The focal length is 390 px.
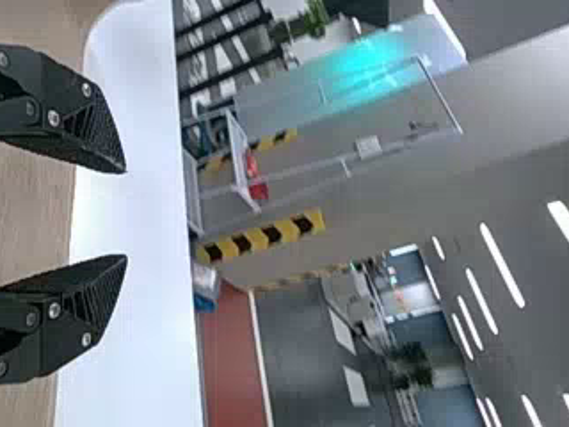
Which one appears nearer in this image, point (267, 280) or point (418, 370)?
point (267, 280)

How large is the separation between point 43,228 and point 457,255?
945.7 centimetres

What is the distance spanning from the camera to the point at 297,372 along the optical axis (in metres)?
3.771

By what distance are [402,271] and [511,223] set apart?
9.269 m

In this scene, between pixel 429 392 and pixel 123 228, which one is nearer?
pixel 123 228

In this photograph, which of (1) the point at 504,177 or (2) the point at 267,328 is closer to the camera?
(1) the point at 504,177

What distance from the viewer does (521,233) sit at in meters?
4.843

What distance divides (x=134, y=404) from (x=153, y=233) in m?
0.173

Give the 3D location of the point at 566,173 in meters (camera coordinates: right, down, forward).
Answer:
(1.543, -0.220, 2.205)

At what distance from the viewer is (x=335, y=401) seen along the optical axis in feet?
16.283

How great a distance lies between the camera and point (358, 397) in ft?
22.063

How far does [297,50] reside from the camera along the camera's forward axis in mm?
11100

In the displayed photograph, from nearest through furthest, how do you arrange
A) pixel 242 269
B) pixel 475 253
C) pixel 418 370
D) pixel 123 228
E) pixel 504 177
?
pixel 123 228
pixel 504 177
pixel 242 269
pixel 475 253
pixel 418 370

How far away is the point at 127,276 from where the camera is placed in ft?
1.144

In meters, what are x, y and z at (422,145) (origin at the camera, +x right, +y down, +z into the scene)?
(0.715, -0.357, 2.059)

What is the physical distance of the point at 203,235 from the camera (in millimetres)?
2349

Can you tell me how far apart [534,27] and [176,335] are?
4278 millimetres

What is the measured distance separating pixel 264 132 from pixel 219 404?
166.7 cm

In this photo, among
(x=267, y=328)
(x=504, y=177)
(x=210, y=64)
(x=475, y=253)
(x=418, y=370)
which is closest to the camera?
(x=504, y=177)

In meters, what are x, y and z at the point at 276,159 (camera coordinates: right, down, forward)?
(-0.055, -0.342, 2.442)

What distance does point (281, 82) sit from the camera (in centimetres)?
270.2

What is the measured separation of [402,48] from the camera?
8.313 ft

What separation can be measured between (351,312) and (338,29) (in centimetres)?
768.5
